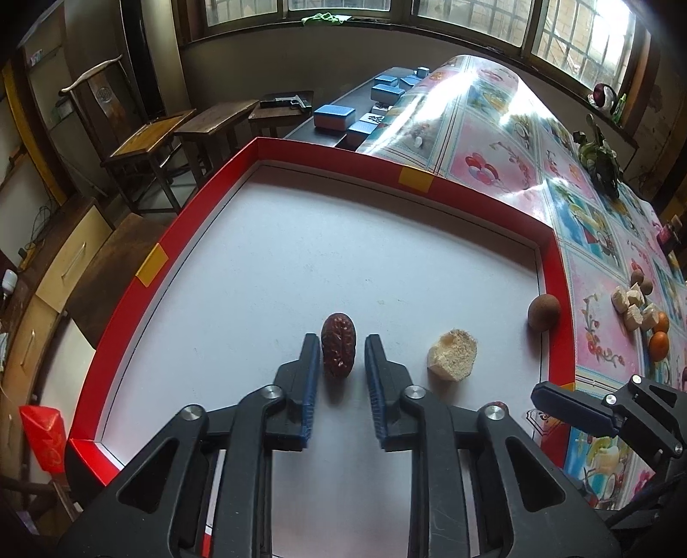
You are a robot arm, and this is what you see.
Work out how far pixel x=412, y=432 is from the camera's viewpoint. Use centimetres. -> 6.7 cm
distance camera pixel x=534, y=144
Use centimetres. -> 28.3 cm
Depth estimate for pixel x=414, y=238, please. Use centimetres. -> 17.8 cm
